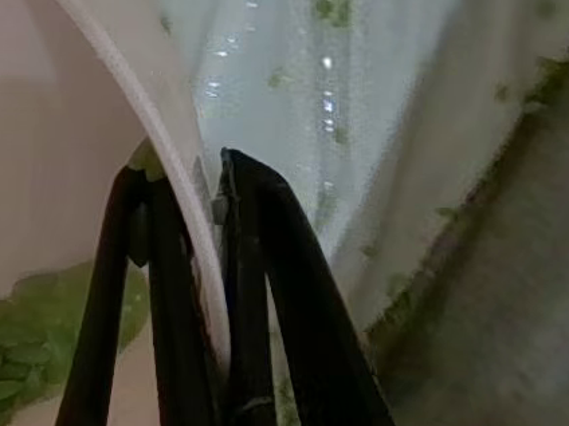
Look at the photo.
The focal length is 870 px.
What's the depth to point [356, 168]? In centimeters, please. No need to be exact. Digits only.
42
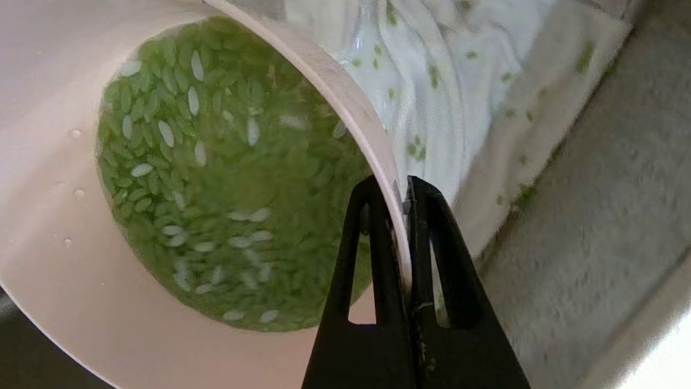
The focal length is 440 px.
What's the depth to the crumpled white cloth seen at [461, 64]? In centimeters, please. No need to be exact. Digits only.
36
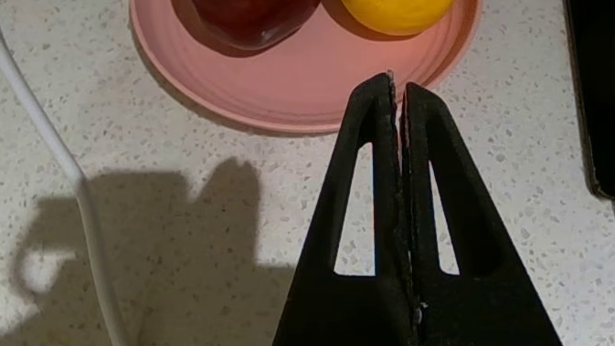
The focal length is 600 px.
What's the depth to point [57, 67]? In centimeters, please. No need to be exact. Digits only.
33
